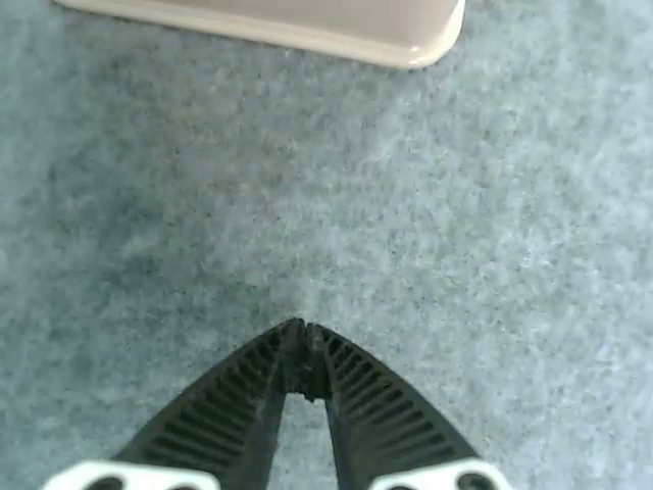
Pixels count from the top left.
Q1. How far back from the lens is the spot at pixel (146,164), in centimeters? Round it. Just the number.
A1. 14

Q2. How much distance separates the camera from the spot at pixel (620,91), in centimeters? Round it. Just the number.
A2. 15

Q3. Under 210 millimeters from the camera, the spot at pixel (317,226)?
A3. Yes

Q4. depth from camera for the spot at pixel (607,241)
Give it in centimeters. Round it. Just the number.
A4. 14

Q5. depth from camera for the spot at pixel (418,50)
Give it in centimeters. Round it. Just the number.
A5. 15

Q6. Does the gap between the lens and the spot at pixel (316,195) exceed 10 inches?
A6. No

